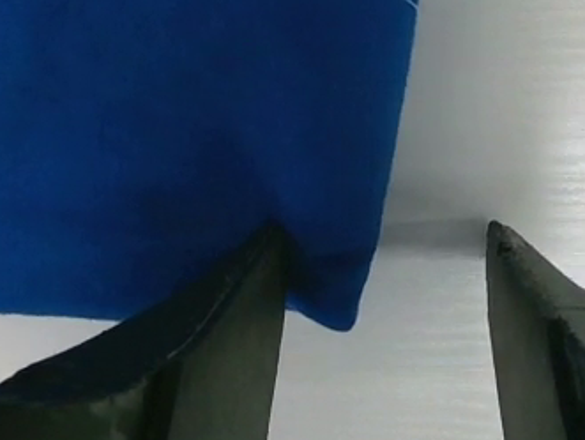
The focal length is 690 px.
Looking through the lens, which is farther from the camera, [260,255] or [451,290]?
[451,290]

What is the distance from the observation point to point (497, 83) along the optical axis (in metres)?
0.127

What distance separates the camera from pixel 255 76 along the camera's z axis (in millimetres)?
128

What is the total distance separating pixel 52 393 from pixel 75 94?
81 millimetres

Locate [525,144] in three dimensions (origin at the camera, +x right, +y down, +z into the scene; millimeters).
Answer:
(47, -15, 133)

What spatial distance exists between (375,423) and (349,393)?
0.46 inches

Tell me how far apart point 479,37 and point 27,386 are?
9.3 cm

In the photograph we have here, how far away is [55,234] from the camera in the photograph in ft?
0.509

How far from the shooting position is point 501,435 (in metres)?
0.174

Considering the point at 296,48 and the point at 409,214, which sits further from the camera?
the point at 409,214

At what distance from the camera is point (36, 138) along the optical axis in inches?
5.62

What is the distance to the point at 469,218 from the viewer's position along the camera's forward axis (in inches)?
5.64

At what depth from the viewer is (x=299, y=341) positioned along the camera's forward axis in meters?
0.168

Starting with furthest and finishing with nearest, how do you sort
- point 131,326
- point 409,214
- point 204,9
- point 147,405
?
point 409,214
point 204,9
point 131,326
point 147,405

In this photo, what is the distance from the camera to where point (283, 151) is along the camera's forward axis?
135mm

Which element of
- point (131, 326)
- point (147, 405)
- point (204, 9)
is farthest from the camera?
point (204, 9)

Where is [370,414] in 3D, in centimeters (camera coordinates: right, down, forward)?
(2.0, 4.9, 17.7)

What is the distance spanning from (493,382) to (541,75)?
78 mm

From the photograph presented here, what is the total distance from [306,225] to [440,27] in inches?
1.93

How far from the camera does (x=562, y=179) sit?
13.5 cm

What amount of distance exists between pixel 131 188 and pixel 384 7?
0.063m

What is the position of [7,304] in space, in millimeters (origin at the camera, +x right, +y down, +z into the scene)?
(-64, 19, 168)
